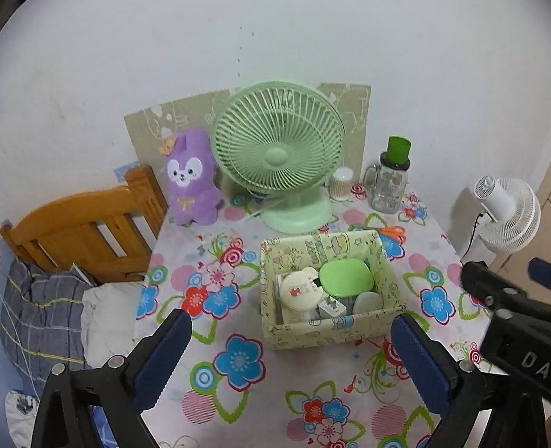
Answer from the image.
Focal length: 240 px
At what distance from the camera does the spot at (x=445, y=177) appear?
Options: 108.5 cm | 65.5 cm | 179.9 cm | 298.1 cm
65.5 cm
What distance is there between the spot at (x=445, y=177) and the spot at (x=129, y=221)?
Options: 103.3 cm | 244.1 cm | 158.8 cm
103.3 cm
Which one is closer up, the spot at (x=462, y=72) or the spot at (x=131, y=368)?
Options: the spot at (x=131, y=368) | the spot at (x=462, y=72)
the spot at (x=131, y=368)
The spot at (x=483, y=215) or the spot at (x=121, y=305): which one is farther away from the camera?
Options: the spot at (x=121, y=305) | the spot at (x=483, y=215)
the spot at (x=483, y=215)
